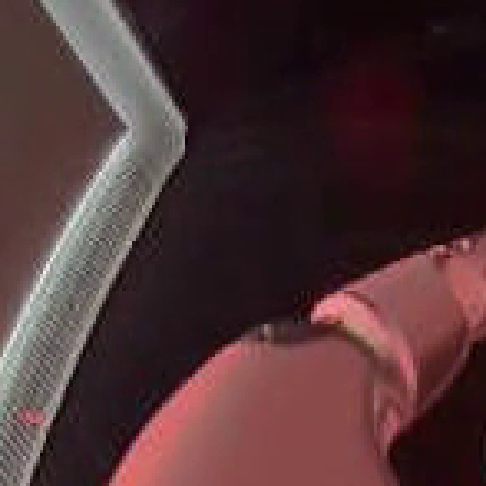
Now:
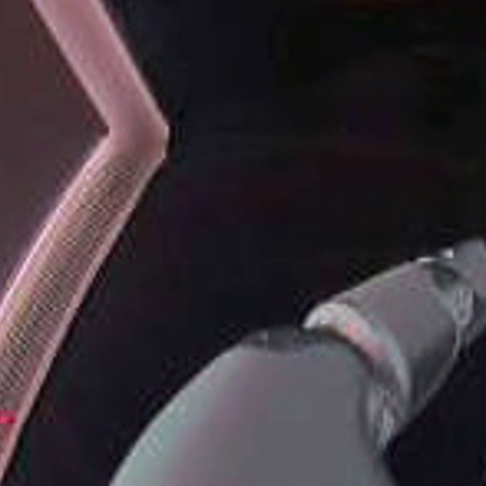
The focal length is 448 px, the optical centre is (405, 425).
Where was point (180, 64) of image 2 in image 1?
[194, 59]
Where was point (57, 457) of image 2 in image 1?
[84, 455]
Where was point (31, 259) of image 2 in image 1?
[53, 261]
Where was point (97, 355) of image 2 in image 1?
[121, 351]
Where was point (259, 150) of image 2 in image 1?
[277, 139]
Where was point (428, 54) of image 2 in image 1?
[443, 33]
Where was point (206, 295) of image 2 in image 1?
[228, 286]
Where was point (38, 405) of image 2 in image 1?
[64, 404]
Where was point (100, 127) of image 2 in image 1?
[117, 125]
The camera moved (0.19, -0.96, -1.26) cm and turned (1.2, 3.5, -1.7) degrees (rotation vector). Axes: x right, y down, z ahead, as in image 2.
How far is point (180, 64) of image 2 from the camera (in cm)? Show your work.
In image 1: (194, 59)
Lens distortion: too large to triangulate
Estimated depth ≈ 114.4 cm
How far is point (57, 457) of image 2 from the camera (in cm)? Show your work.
In image 1: (84, 455)
Lens distortion: too large to triangulate
Estimated depth ≈ 88.8 cm
